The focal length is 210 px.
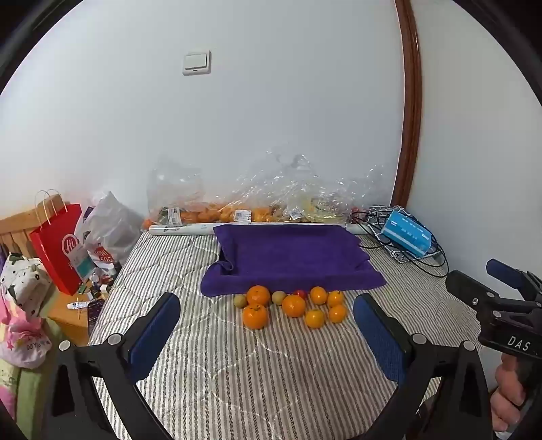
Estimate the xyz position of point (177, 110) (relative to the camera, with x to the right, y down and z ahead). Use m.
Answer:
(-0.281, -0.387, 0.518)

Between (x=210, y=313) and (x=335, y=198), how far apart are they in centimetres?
49.3

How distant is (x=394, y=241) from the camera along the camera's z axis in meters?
0.540

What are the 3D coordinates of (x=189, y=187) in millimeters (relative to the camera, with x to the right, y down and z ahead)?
(-205, -124, 506)

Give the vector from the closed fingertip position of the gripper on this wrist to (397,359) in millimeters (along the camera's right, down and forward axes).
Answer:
(50, 13, -73)

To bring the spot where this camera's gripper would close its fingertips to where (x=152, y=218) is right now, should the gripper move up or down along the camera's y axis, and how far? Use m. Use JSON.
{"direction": "up", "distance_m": 0.082}

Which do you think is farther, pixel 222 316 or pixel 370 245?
pixel 370 245

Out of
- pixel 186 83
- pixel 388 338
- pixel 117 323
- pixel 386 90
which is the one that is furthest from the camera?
pixel 386 90

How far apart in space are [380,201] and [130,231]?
0.974 metres

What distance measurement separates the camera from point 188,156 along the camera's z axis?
599 millimetres

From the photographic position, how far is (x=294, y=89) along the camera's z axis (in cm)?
53.7

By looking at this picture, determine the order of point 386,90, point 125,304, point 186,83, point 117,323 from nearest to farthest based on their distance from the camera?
1. point 117,323
2. point 125,304
3. point 186,83
4. point 386,90

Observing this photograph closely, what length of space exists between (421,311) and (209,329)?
432mm

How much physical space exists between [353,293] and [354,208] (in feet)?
1.108

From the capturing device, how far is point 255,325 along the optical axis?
0.313 meters

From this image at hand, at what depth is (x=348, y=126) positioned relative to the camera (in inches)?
24.31

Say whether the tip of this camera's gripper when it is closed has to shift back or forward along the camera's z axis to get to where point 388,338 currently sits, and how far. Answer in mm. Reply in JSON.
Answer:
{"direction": "back", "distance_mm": 63}

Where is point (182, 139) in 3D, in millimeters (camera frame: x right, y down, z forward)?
(-270, -301, 569)

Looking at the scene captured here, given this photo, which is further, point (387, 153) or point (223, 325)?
point (387, 153)

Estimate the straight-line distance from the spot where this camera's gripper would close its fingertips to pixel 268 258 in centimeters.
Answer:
36.2

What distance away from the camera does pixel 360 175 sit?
71.5 centimetres

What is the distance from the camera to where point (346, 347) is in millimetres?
291

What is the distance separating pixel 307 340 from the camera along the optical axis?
0.306 metres

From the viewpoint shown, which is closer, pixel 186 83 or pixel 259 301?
pixel 259 301

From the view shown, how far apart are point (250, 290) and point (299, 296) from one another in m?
0.089

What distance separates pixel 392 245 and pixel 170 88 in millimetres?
830

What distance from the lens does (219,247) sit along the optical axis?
1.740 ft
